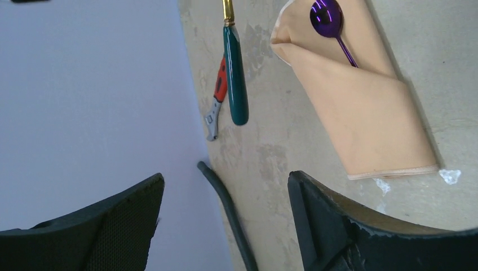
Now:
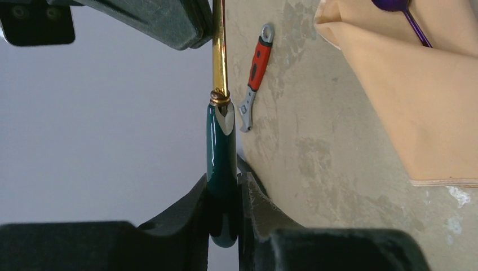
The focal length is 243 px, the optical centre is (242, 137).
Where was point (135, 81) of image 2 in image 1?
[101, 89]
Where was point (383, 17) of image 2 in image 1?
[322, 41]
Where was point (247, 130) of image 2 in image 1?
[213, 139]
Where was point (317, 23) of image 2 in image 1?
[272, 43]
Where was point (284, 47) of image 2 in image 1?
[246, 63]
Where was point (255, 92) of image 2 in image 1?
[220, 103]
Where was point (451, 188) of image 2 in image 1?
[377, 180]
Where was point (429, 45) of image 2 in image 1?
[356, 65]
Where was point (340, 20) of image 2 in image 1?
[289, 41]
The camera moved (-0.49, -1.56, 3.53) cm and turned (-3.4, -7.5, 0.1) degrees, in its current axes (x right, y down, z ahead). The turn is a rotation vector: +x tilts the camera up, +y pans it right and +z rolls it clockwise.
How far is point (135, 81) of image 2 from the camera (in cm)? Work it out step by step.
In image 1: (101, 89)
Lens distortion: small
Corrected for the turn = (101, 89) rotated by (3.4, 7.5, -0.1) degrees = (139, 78)
Disparity in x = 139 − 135 = 4 px, too small to triangulate
Depth ≈ 56.0 cm
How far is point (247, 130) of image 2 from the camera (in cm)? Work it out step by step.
In image 1: (213, 139)
Lens distortion: small
Corrected for the turn = (213, 139) rotated by (3.4, 7.5, -0.1) degrees = (245, 125)
Disparity in y = 125 − 130 = -5 px, too small to triangulate
Depth ≈ 57.1 cm
